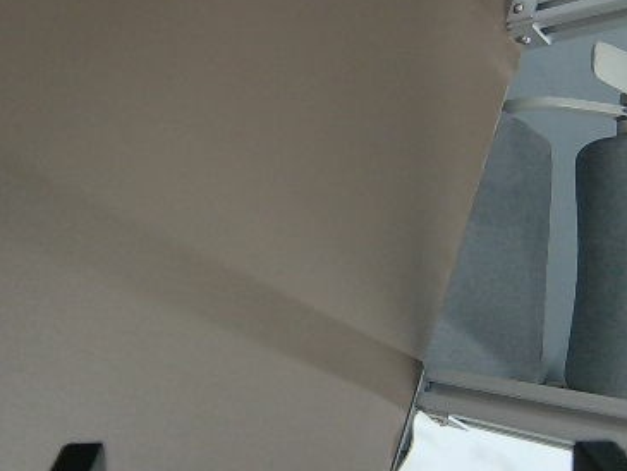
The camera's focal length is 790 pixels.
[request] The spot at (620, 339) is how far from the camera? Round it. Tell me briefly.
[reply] The depth is 44 inches.
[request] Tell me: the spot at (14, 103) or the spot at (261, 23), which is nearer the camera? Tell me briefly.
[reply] The nearer one is the spot at (14, 103).
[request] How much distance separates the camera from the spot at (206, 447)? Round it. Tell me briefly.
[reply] Maybe 18 inches.
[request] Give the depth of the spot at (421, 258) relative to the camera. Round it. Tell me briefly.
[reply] 23 inches, roughly.
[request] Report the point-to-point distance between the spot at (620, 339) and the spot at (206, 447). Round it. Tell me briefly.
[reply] Best guess: 32 inches.
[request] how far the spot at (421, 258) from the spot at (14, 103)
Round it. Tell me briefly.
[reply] It's about 12 inches.
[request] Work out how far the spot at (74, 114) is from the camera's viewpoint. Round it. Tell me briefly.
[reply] The camera is 16 inches from the spot at (74, 114).
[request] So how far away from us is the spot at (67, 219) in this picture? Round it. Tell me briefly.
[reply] Somewhere near 16 inches.
